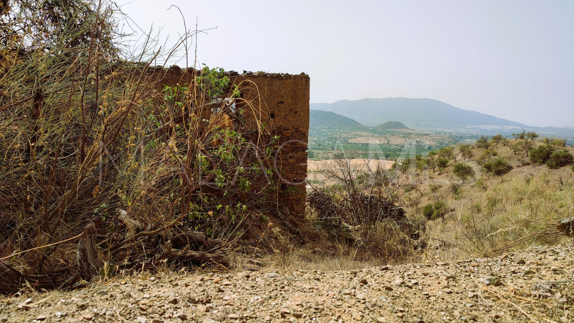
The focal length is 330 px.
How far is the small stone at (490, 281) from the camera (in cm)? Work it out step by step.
Edges: (478, 279), (500, 281)
Physical size ≈ 15.8 cm
Size in the image = √((500 − 478)² + (281 − 279)²) = 22 px
Depth = focal length × physical size ÷ size in the image = 330 × 15.8 ÷ 22 = 237.0 cm
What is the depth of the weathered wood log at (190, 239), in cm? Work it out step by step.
Edges: (170, 240), (205, 237)
Physical size ≈ 38.2 cm
Size in the image = √((205 − 170)² + (240 − 237)²) = 35 px
Depth = focal length × physical size ÷ size in the image = 330 × 38.2 ÷ 35 = 360.2 cm
